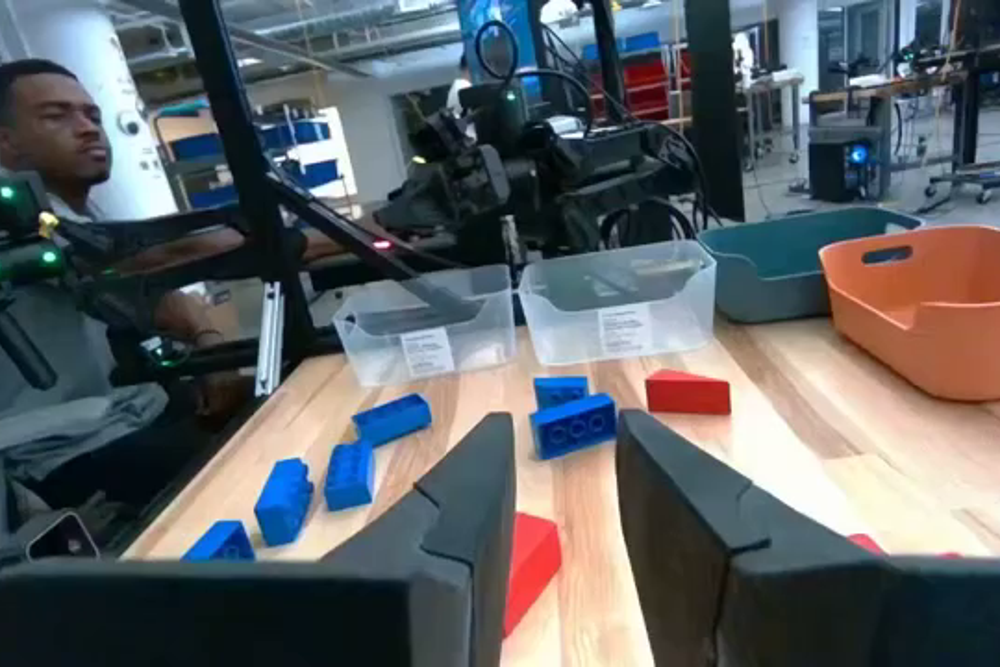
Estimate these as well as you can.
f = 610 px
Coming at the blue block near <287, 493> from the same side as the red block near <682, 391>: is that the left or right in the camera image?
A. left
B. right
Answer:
B
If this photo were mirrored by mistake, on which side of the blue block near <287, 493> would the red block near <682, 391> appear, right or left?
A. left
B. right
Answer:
A
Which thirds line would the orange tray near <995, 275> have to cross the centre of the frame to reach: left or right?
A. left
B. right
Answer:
A
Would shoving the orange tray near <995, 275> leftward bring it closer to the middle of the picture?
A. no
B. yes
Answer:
B
